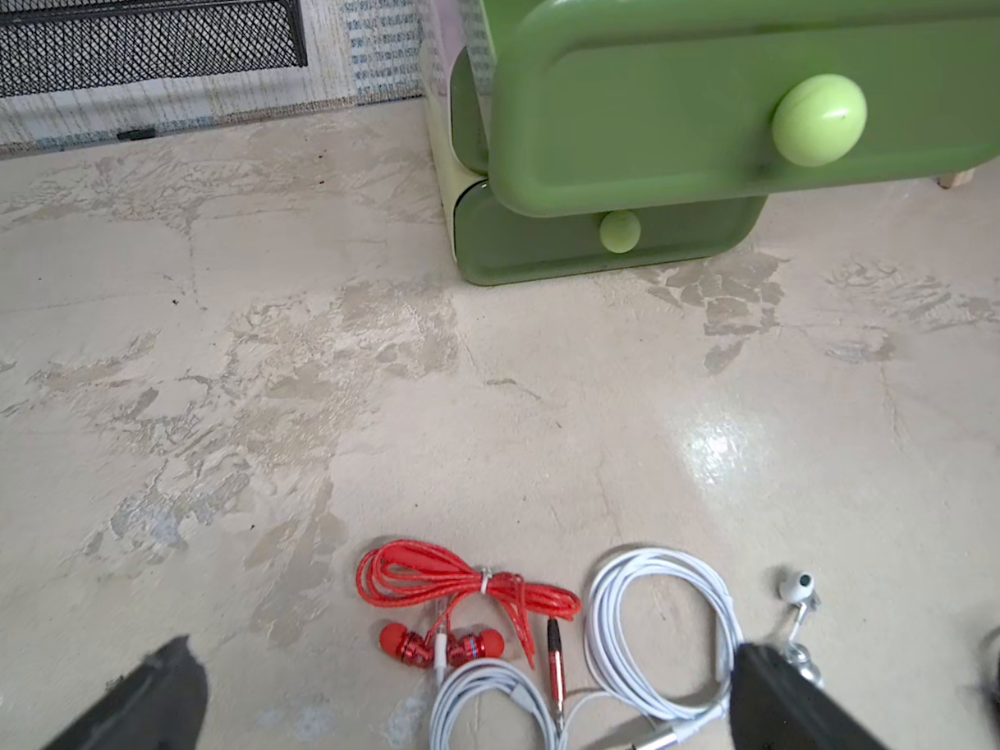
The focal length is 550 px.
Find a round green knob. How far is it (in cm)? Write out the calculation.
Pixel: (822, 114)
Endpoints: (801, 83), (838, 157)
Apparent span = √((838 − 801)² + (157 − 83)²) = 83 px
Physical span ≈ 2.3 cm
Depth = focal length × physical span ÷ apparent span = 550 × 2.3 ÷ 83 = 15.2 cm
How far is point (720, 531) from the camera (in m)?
0.263
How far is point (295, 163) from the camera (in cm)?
45.2
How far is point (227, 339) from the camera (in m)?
0.339
